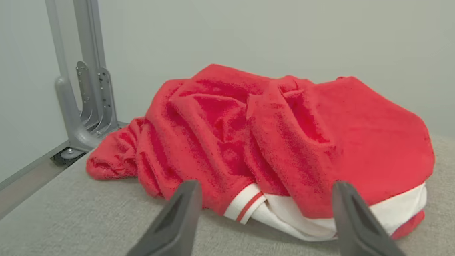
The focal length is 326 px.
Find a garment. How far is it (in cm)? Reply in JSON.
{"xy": [282, 137], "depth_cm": 24.4}
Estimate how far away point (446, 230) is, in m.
0.282
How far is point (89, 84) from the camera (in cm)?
85.9
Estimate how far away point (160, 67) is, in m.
0.865
